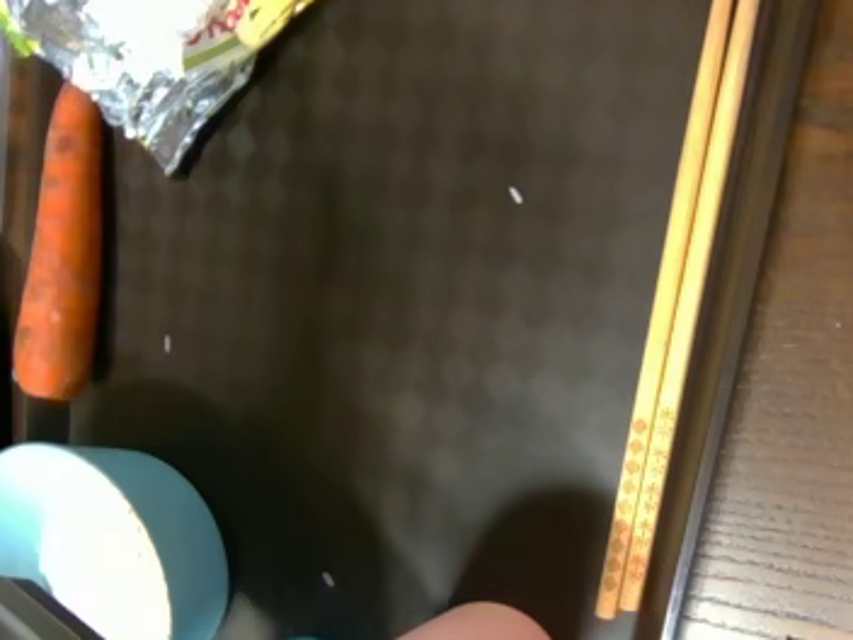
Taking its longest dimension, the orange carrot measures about 0.125m.
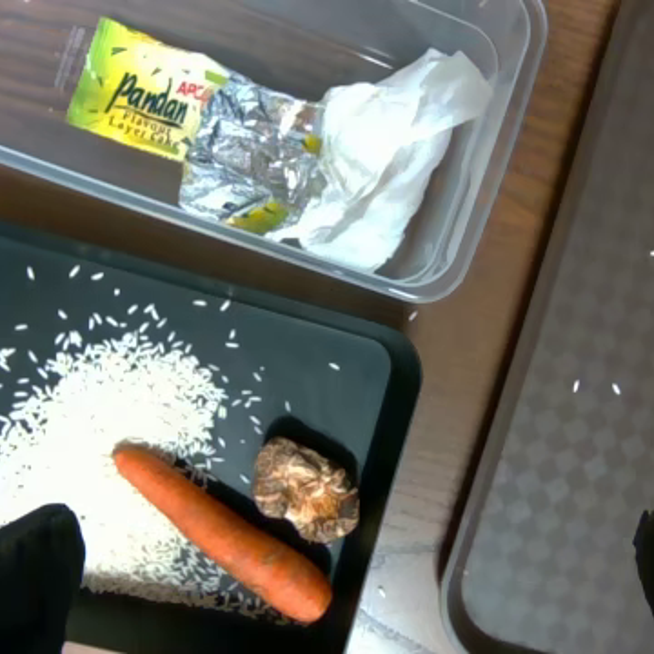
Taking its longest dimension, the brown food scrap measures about 0.062m.
